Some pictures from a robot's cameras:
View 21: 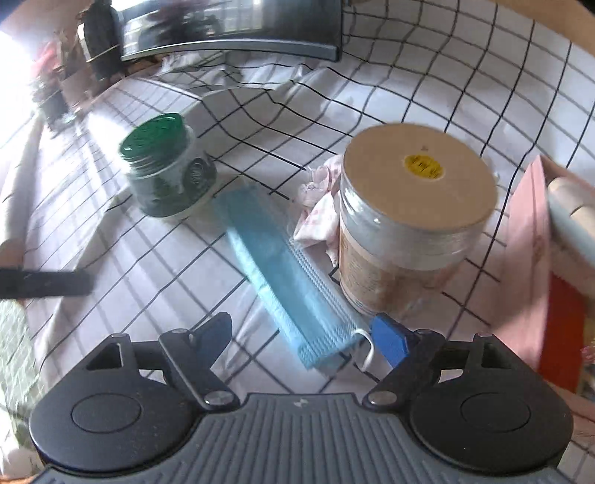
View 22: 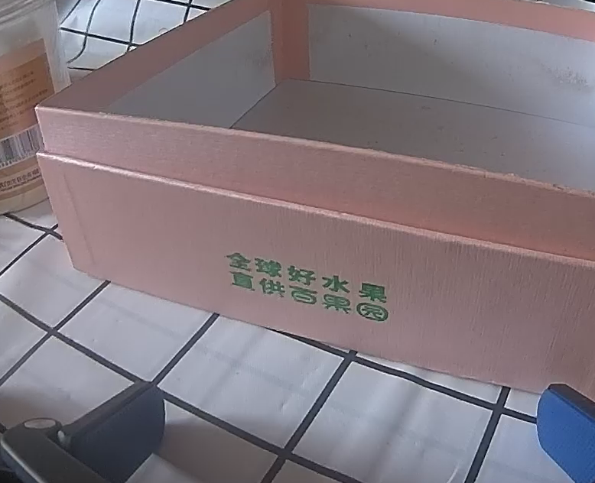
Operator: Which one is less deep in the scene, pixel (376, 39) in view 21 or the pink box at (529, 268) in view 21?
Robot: the pink box at (529, 268) in view 21
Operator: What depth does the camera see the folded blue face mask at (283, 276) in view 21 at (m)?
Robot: 0.196 meters
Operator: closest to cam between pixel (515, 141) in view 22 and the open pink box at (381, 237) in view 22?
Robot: the open pink box at (381, 237) in view 22
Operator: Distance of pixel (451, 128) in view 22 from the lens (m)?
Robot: 0.278 meters
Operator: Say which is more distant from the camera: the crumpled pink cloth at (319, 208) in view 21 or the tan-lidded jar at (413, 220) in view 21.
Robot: the crumpled pink cloth
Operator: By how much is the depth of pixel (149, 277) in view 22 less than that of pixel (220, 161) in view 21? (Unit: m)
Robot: 0.102 meters
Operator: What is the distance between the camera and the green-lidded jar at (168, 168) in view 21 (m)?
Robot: 0.195 meters
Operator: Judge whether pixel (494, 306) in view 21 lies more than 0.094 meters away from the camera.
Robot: yep
